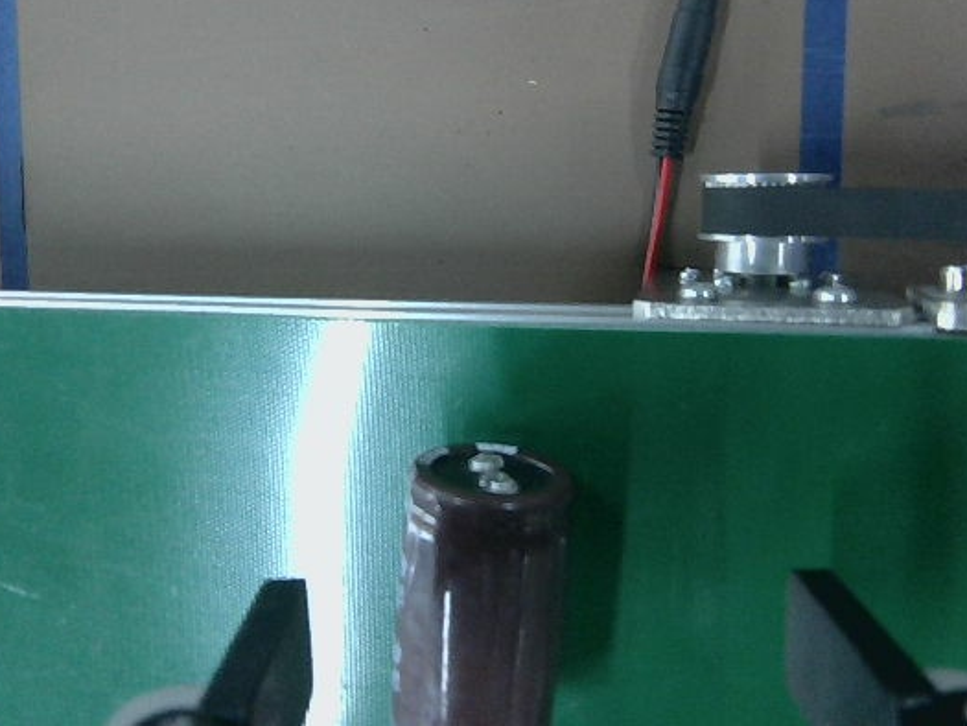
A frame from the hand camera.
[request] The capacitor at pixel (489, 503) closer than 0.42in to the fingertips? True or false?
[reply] false
